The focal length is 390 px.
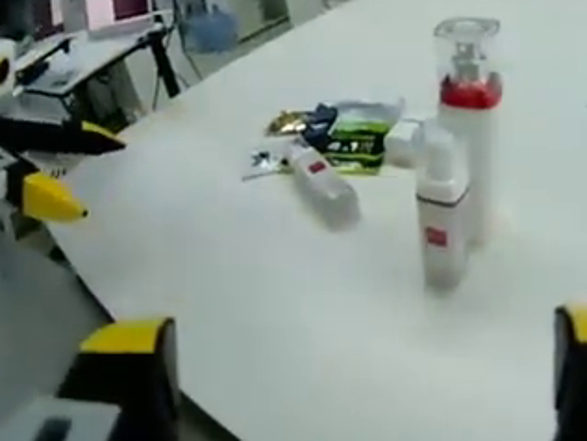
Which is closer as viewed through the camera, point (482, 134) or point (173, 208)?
point (482, 134)

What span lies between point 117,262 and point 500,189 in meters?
0.384

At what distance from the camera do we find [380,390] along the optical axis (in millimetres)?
221

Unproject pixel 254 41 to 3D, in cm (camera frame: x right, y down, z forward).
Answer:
(-42.4, -170.0, 347.3)

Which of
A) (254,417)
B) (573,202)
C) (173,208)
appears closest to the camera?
(254,417)

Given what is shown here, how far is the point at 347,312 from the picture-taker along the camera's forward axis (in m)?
0.272

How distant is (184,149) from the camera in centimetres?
53.1

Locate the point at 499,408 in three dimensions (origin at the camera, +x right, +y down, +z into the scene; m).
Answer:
(0.110, 0.116, 0.185)

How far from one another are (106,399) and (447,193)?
191 millimetres

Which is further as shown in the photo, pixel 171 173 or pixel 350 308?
pixel 171 173

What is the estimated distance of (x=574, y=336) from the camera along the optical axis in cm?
6.9

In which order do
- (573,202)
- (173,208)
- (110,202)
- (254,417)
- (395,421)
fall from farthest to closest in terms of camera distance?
(110,202) > (173,208) > (573,202) > (254,417) > (395,421)

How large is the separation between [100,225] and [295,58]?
1.577 feet

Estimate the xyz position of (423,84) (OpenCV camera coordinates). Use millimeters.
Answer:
(178, -187, 492)

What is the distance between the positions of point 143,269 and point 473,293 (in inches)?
11.59

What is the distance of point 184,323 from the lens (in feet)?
0.997

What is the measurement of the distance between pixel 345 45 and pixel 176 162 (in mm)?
413

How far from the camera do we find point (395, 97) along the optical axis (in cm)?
48.3

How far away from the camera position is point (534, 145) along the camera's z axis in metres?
0.336

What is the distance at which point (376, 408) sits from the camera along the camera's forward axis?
21.3cm

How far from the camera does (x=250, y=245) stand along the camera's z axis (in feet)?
1.155

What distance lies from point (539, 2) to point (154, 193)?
0.923m

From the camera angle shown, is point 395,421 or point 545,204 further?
point 545,204
